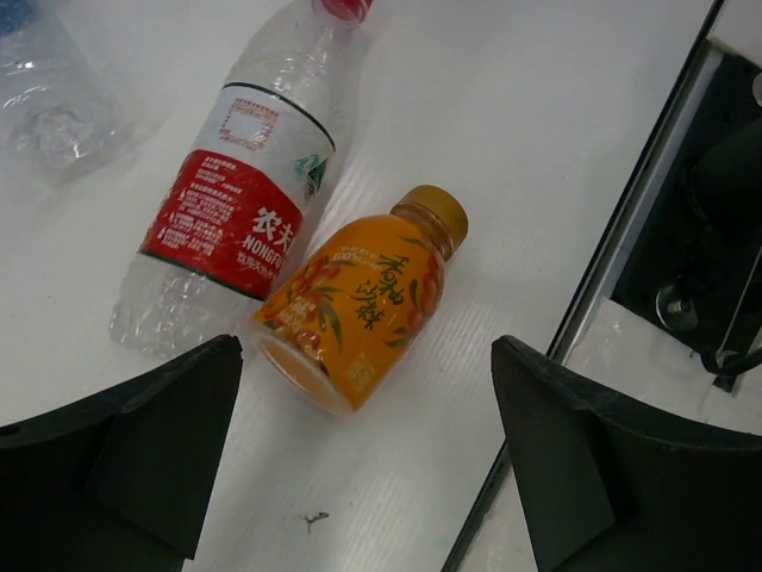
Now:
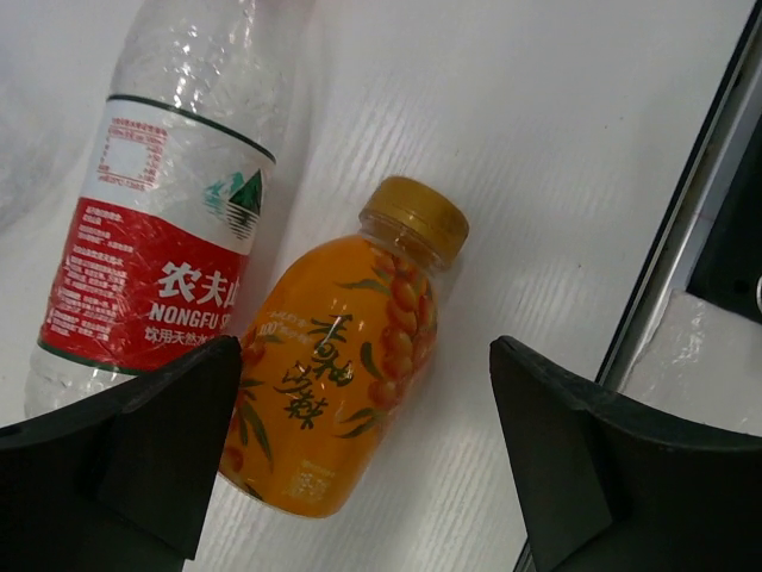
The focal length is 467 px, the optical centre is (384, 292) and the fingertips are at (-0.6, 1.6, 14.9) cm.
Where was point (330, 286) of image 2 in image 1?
[393, 237]
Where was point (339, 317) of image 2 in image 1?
[401, 257]
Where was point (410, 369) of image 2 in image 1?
[429, 313]
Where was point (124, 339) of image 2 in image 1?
[223, 256]
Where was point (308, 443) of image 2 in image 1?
[367, 340]
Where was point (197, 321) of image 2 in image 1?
[270, 257]
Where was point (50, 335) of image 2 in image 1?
[160, 247]
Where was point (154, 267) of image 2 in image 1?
[253, 208]
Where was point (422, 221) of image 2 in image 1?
[446, 214]
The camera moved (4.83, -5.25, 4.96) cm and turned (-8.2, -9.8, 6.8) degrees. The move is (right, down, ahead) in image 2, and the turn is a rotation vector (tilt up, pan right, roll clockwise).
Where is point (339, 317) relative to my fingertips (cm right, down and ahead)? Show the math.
Same point in image 1: (401, 257)
Lens distortion: small
Without the rotation = (401, 257) rotated by (8.2, 9.8, -6.8) degrees = (475, 180)
Disparity in y = 180 - 317 = -137 px
Pixels from centre = 180 - 292 = -112 px
Depth = (focal length × move down - pixels from centre × move ahead) / disparity = (467 × (-5.25) - (-112) × 4.96) / (-137) = (-2451.75 - (-555.52)) / (-137) = -1896.23 / (-137) = 13.8 cm
Right of the camera = (x - centre x) × depth / focal length = (339 - 384) × 13.8 / 467 = -1.3 cm
Down from the camera = (y - centre y) × depth / focal length = (317 - 292) × 13.8 / 467 = 0.7 cm
From the fingertips = (right, down, depth) - fingertips = (-1.3, 0.7, 13.8) - (-0.6, 1.6, 14.9) = (-0.7, -0.9, -1.1) cm
Between the fingers? maybe
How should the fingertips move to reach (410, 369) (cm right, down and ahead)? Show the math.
Same point in image 1: (429, 313)
Lens distortion: small
Without the rotation = (429, 313) rotated by (8.2, 9.8, -6.8) degrees = (510, 235)
Disparity in y = 235 - 369 = -134 px
Pixels from centre = 235 - 292 = -57 px
Depth = (focal length × move down - pixels from centre × move ahead) / disparity = (467 × (-5.25) - (-57) × 4.96) / (-134) = (-2451.75 - (-282.72)) / (-134) = -2169.03 / (-134) = 16.2 cm
Right of the camera = (x - centre x) × depth / focal length = (410 - 384) × 16.2 / 467 = 0.9 cm
Down from the camera = (y - centre y) × depth / focal length = (369 - 292) × 16.2 / 467 = 2.7 cm
From the fingertips = (right, down, depth) - fingertips = (0.9, 2.7, 16.2) - (-0.6, 1.6, 14.9) = (1.5, 1.1, 1.3) cm
Between the fingers? maybe
